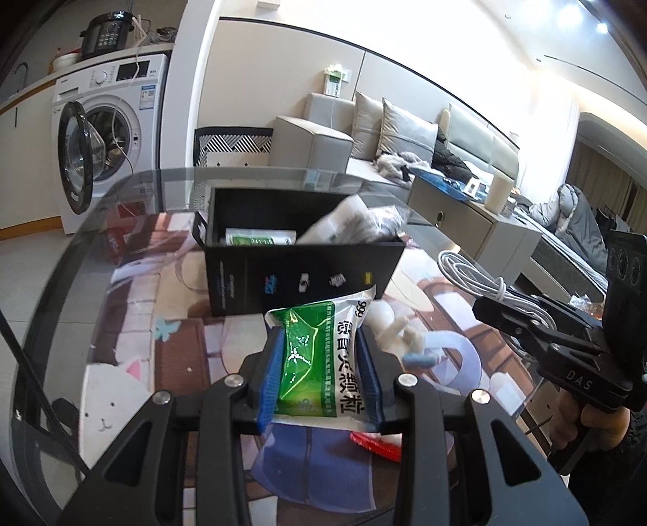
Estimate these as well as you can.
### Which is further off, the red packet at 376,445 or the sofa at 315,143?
sofa

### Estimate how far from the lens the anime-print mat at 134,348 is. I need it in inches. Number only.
5.9

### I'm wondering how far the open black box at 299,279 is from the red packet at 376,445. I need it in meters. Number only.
0.141

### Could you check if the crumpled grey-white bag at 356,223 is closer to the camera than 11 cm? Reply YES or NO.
NO.

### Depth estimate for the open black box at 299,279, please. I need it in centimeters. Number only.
20.6

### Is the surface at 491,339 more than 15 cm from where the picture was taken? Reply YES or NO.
YES.

